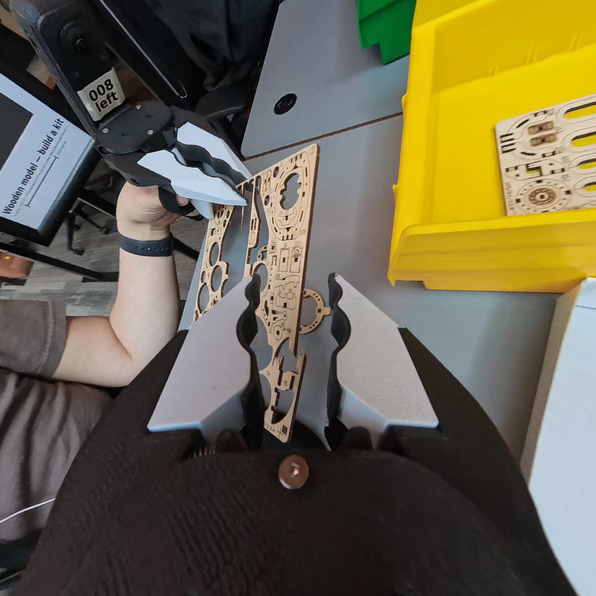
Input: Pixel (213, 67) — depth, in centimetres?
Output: 61.5 centimetres
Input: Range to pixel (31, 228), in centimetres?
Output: 44.9 centimetres
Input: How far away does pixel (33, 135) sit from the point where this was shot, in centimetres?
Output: 40.4 centimetres
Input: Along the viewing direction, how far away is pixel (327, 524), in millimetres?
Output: 43 millimetres
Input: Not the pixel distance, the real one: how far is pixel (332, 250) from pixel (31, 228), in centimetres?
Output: 56.1 centimetres
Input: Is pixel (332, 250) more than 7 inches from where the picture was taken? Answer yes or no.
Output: Yes
